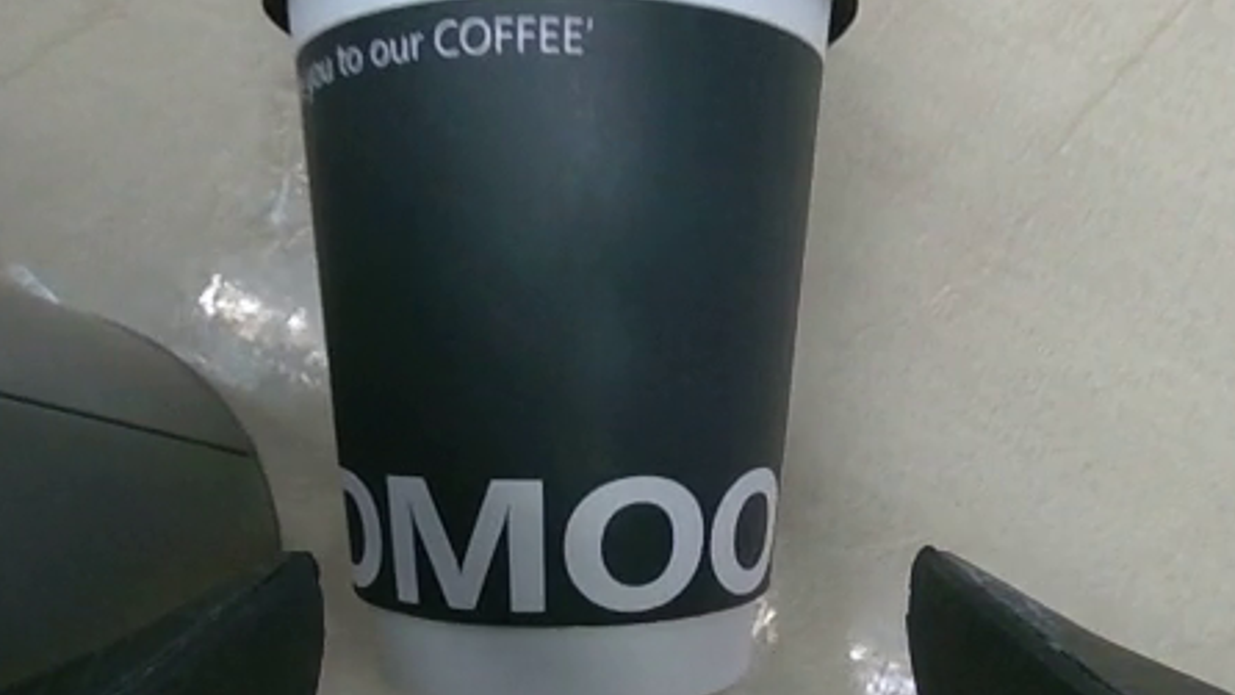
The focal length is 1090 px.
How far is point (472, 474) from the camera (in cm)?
14.3
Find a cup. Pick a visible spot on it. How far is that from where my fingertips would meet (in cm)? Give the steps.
Where the fingertips would meet: pixel (612, 577), depth ≈ 14.9 cm
Cup: pixel (560, 1), depth ≈ 13.2 cm
Ahead = object depth − fingertip depth = 13.2 − 14.9 = -1.7 cm
Right of the fingertips ≈ -0.6 cm
Down from the fingertips ≈ -7.2 cm
Total distance = √(ahead² + right² + down²) = √((-1.7)² + (-0.6)² + (-7.2)²) = 7.4 cm
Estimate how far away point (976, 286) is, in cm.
21.2
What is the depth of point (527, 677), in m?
0.15
